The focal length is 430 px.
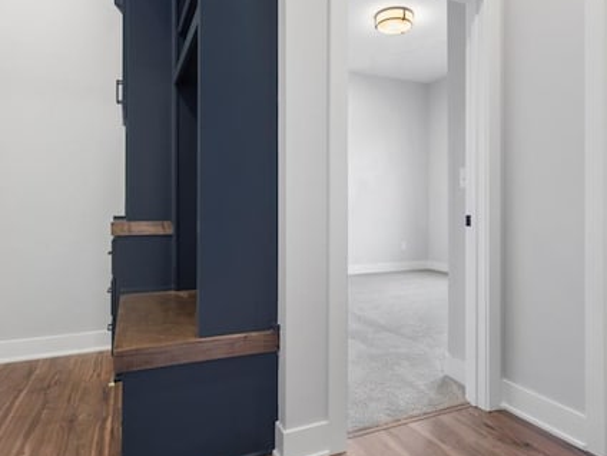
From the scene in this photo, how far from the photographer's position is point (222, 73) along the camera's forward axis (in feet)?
5.25

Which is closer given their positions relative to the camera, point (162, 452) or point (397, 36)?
point (162, 452)

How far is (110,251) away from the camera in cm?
306

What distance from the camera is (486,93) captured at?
1.98 m

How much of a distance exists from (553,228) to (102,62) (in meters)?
3.04

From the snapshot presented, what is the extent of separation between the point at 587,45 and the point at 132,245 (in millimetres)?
2424

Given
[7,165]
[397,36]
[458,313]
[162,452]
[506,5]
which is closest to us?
[162,452]

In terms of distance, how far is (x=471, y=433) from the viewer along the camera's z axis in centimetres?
185

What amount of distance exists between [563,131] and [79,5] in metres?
3.14

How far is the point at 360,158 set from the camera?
6.38 m

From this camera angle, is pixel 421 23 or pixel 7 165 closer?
pixel 7 165

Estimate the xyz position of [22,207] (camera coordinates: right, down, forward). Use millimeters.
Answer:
(-1845, -146, 2981)

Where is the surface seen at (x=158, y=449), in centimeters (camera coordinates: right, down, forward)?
(-50, 76, 158)

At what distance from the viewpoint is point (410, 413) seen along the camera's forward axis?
207cm

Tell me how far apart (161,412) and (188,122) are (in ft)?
5.07

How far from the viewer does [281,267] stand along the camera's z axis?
167 cm

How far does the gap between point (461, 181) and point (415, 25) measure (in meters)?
2.83

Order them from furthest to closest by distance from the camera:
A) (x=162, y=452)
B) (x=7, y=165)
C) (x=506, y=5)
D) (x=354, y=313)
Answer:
(x=354, y=313)
(x=7, y=165)
(x=506, y=5)
(x=162, y=452)

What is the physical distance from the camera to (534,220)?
6.25ft

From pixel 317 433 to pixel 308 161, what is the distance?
1.04m

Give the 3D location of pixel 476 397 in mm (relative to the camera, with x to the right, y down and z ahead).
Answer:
(851, 827, 2108)

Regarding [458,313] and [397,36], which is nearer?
[458,313]

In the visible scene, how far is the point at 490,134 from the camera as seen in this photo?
78.3 inches
